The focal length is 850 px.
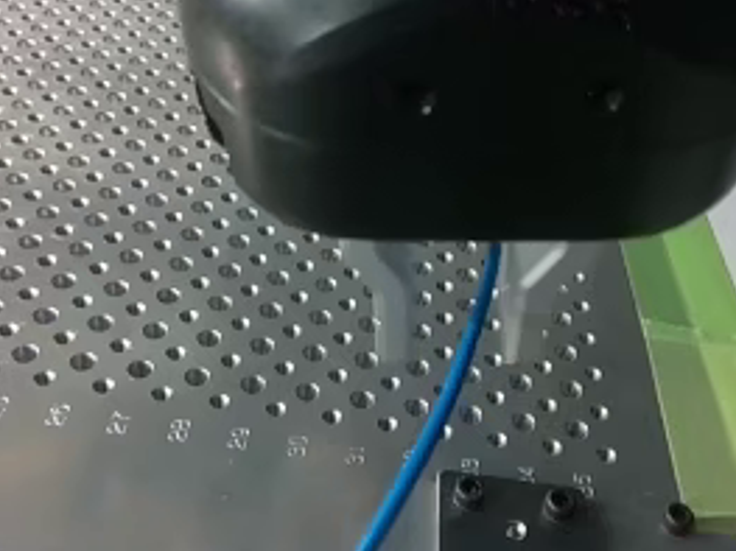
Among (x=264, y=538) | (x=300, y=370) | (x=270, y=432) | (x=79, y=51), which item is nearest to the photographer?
(x=264, y=538)

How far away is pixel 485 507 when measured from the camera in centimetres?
27.2

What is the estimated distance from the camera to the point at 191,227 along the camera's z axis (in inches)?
14.59

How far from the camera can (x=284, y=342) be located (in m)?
0.32

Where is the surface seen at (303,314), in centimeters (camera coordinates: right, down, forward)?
(-2.5, 1.6, 33.7)

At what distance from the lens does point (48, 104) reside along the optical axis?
16.88 inches

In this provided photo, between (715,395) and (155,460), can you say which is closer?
(155,460)

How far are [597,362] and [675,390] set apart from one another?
0.105 ft

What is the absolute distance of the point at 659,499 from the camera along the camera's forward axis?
0.949ft

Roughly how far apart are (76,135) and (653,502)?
0.995ft

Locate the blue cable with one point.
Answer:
[432,432]

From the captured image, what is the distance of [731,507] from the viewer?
0.952ft

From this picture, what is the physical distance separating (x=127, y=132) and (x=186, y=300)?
0.12m

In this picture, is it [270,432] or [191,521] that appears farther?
[270,432]

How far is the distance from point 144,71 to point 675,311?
30.1 cm

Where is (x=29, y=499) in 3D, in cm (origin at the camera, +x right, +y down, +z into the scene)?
(-10.3, 6.8, 26.0)

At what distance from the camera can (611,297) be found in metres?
0.37

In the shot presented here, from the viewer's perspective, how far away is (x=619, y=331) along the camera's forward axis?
0.35 metres
